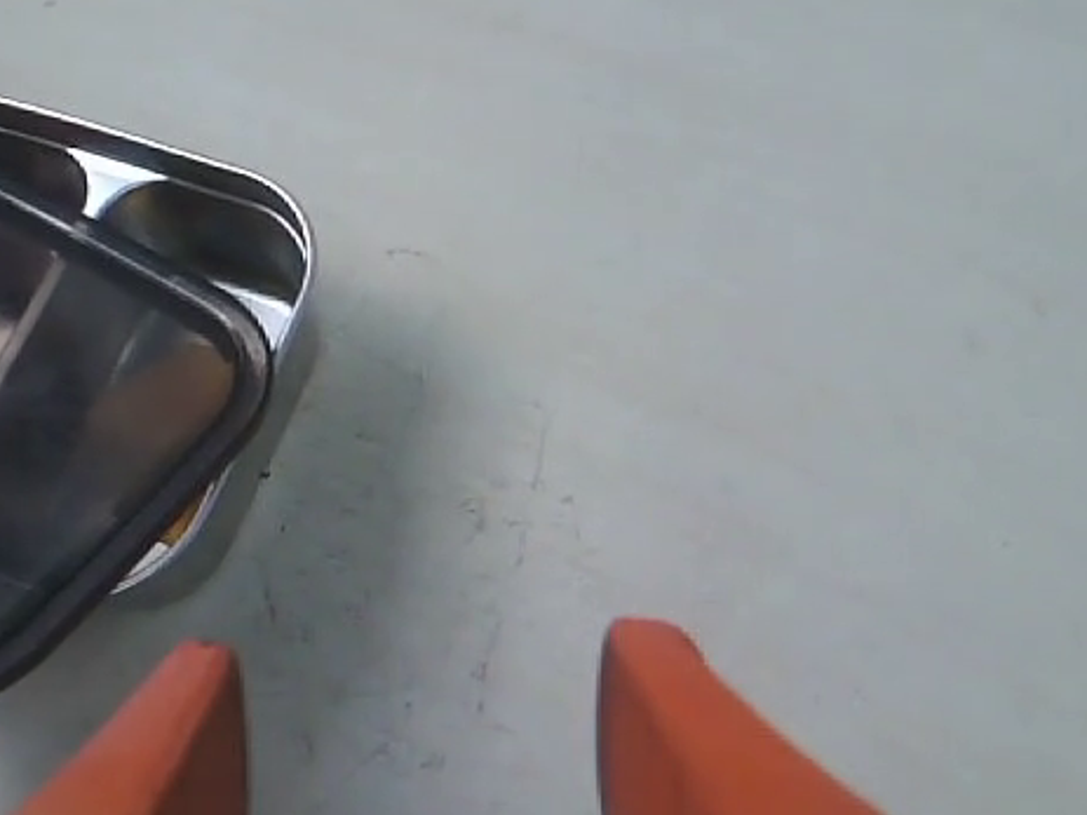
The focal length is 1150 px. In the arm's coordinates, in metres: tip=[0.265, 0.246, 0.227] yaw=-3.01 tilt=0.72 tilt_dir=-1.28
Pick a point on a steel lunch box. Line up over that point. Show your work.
Steel lunch box: pixel (228, 193)
Spot straight below the gripper: (508, 805)
Gap right in the picture ≈ -0.089 m
Gap up in the picture ≈ 0.189 m
Picture right, in the arm's axes = (cos(yaw), sin(yaw)) = (cos(-3.01), sin(-3.01)) = (-0.991, -0.131)
Picture up, in the arm's axes = (-sin(yaw), cos(yaw)) = (0.131, -0.991)
Move = gap right · picture right + gap up · picture up = -0.089 · (-0.991, -0.131) + 0.189 · (0.131, -0.991) = (0.113, -0.176) m
New position = tip + move = (0.265, 0.246) + (0.113, -0.176) = (0.378, 0.070) m
Length of the move = √(0.113² + (-0.176)²) = 0.209 m
Already lined up (within 0.02 m)? 0.209 ≥ 0.02, so no
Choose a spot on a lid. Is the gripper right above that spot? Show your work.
Lid: pixel (17, 435)
Spot straight below the gripper: (508, 805)
Gap right in the picture ≈ -0.138 m
Gap up in the picture ≈ 0.097 m
Picture right, in the arm's axes = (cos(yaw), sin(yaw)) = (cos(-3.01), sin(-3.01)) = (-0.991, -0.131)
Picture up, in the arm's axes = (-sin(yaw), cos(yaw)) = (0.131, -0.991)
Move = gap right · picture right + gap up · picture up = -0.138 · (-0.991, -0.131) + 0.097 · (0.131, -0.991) = (0.149, -0.078) m
New position = tip + move = (0.265, 0.246) + (0.149, -0.078) = (0.414, 0.168) m
Length of the move = √(0.149² + (-0.078)²) = 0.168 m
Lined up (within 0.02 m)? 0.168 ≥ 0.02, so no
